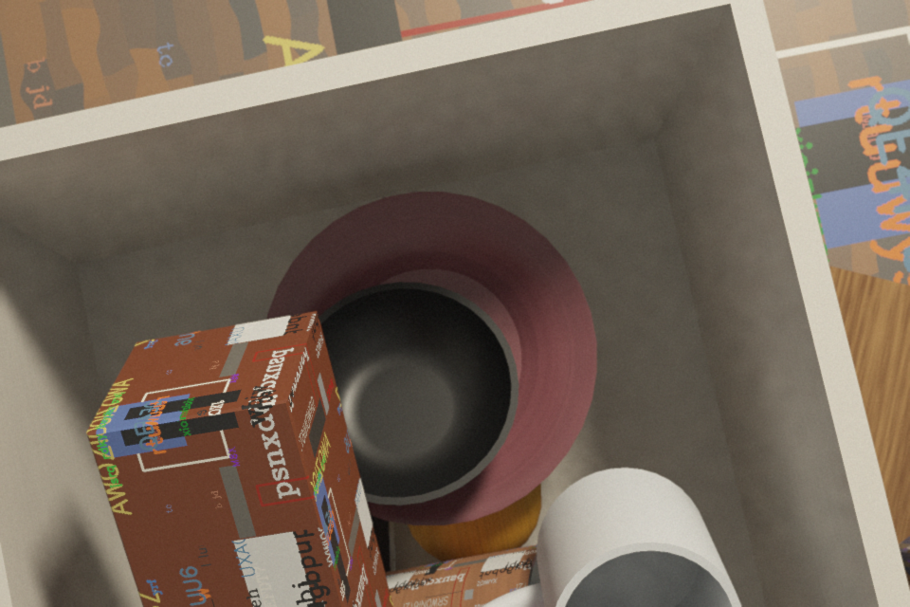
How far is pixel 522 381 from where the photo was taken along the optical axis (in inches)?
27.65

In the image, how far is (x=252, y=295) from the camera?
2.541 feet

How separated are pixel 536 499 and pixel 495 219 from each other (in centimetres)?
12.2

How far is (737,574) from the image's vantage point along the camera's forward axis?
2.494ft

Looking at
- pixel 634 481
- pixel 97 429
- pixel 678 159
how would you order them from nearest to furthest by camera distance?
1. pixel 97 429
2. pixel 634 481
3. pixel 678 159

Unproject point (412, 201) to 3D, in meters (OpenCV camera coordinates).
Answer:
(-0.018, -0.043, 0.700)

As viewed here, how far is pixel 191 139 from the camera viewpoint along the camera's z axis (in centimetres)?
59.1

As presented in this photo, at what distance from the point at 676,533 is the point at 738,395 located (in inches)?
5.70

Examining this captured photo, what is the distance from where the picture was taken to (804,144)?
787 millimetres

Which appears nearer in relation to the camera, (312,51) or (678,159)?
(678,159)

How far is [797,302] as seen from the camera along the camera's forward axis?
56.5 cm

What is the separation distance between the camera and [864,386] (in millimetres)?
773

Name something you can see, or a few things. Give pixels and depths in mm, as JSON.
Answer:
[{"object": "bowl", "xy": [420, 388], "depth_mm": 695}]

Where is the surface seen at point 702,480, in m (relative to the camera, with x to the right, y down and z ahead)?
(0.114, 0.082, 0.765)

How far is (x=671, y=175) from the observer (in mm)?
758

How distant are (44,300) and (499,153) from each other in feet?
0.679

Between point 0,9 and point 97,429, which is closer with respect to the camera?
point 97,429

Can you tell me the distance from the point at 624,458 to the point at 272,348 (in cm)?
25.5
